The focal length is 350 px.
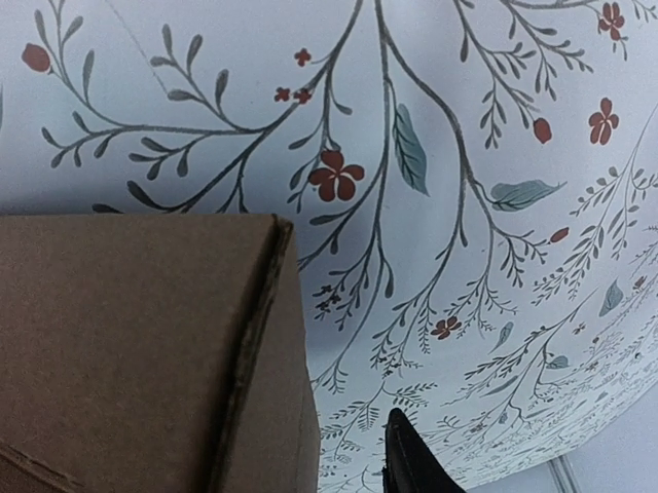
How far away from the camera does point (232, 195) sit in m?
0.095

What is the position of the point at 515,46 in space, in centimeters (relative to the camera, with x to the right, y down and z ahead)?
(5.0, -5.4, 7.6)

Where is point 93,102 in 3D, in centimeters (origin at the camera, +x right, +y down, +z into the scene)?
(-6.2, -3.7, 7.2)

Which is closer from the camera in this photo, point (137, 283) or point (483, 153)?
point (137, 283)

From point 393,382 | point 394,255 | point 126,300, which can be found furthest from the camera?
point 393,382

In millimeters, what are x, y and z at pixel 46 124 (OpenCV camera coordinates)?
(-80, -34, 72)

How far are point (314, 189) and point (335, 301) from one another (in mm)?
46

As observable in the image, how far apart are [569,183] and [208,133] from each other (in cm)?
11.9

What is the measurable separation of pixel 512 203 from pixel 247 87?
0.091m

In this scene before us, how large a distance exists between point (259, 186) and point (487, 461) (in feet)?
1.389

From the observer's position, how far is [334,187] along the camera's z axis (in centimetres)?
9.7

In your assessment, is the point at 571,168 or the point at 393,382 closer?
the point at 571,168

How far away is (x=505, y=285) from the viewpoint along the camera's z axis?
0.436 feet

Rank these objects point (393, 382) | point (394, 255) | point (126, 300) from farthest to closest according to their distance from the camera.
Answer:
point (393, 382), point (394, 255), point (126, 300)

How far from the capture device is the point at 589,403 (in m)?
0.281

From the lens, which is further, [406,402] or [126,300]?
[406,402]

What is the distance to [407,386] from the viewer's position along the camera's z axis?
0.173m

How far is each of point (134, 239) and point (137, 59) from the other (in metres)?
0.044

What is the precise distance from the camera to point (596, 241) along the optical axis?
4.95 inches

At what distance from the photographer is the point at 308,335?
0.443 feet

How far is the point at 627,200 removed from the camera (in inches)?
4.46

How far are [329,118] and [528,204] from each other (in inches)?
2.99

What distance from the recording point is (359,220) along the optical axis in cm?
10.5
